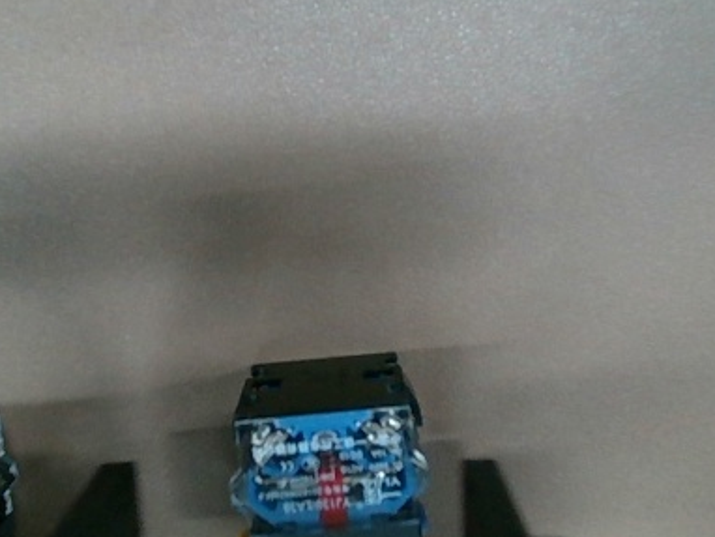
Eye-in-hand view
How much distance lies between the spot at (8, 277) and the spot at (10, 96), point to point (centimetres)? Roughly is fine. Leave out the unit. 4
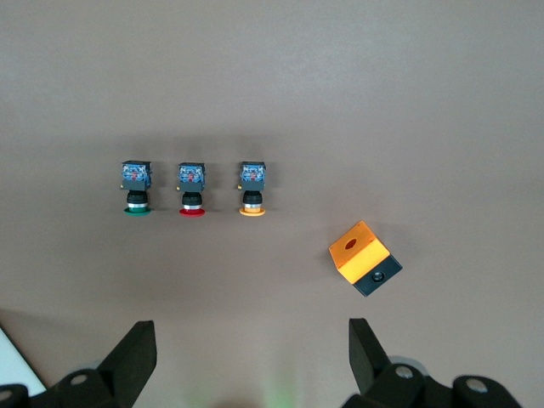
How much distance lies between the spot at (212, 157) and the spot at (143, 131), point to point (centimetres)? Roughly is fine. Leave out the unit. 10
